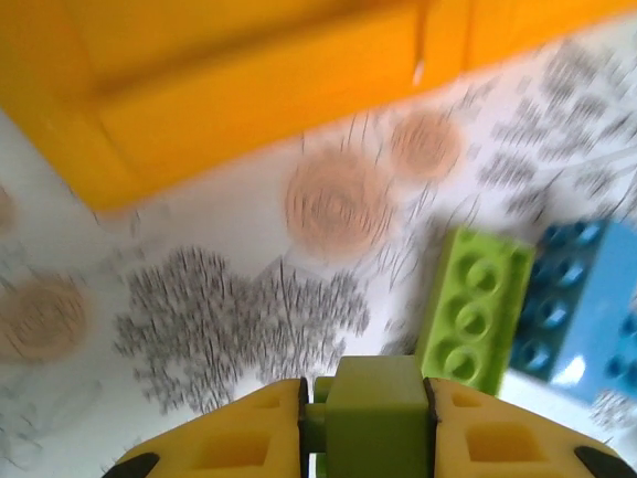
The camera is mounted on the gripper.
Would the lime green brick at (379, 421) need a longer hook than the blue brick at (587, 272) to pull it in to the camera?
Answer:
no
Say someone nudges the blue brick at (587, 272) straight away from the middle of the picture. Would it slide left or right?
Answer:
right
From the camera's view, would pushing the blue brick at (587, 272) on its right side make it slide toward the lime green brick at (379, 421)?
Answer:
yes
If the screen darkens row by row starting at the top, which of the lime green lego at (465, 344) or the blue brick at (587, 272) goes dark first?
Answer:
the blue brick
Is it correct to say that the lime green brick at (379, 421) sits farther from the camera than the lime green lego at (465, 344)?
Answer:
no
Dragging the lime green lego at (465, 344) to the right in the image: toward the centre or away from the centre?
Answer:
away from the centre
